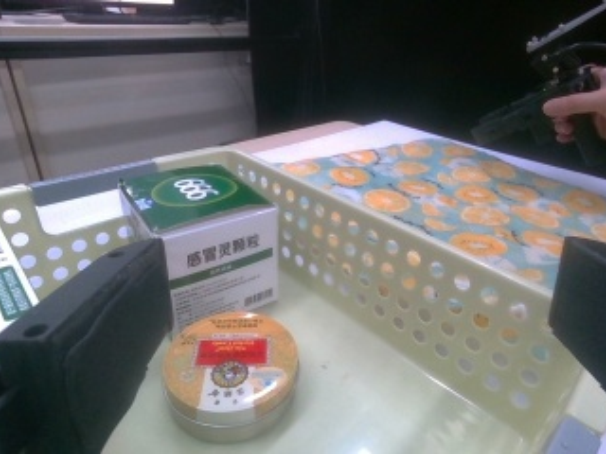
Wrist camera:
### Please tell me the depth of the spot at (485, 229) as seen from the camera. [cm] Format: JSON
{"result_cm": 39.1}

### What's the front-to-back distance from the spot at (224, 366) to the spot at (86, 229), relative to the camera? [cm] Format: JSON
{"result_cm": 6.9}

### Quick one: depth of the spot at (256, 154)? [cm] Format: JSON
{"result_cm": 57.7}

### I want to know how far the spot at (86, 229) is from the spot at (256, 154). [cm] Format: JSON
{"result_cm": 32.4}

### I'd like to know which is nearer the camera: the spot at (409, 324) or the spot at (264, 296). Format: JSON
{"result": "spot at (409, 324)"}

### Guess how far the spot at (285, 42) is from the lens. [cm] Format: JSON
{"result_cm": 143.7}

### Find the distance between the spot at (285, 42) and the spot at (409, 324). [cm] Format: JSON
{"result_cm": 139.4}

